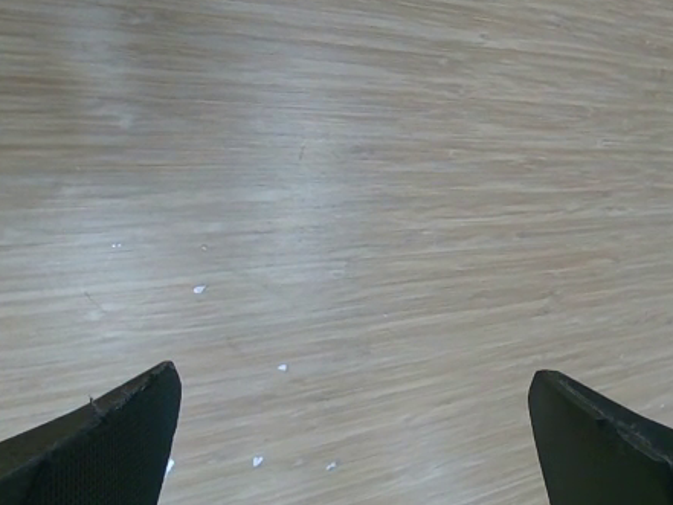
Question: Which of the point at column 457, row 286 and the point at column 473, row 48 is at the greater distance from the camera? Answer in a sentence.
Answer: I'd go with the point at column 457, row 286.

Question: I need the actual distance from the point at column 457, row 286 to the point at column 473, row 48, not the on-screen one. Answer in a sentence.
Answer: They're about 11.7 centimeters apart.

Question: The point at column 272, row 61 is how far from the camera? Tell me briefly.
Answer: About 22.8 centimeters.

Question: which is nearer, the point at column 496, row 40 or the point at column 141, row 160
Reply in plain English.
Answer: The point at column 141, row 160, by the look of it.

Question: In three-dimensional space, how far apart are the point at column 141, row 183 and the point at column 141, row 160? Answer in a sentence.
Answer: It's about 0.8 centimeters.

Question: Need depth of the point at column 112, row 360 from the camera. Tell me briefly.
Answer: About 24.2 centimeters.

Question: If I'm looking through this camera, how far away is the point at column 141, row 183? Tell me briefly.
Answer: Somewhere near 22.3 centimeters.

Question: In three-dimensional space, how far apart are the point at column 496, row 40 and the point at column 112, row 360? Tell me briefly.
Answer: Roughly 21.3 centimeters.

